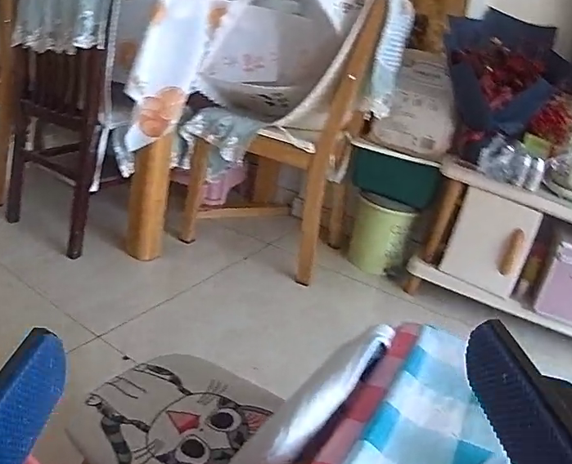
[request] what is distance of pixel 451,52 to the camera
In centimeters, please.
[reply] Somewhere near 140.3 centimeters.
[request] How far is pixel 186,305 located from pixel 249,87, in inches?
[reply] I'd say 25.6 inches.
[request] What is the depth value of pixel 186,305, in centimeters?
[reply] That's 130.2 centimeters.
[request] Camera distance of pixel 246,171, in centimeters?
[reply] 204.2 centimeters from the camera.
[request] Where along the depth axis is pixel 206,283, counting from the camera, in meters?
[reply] Somewhere near 1.423 meters.
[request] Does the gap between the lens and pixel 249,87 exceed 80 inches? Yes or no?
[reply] No
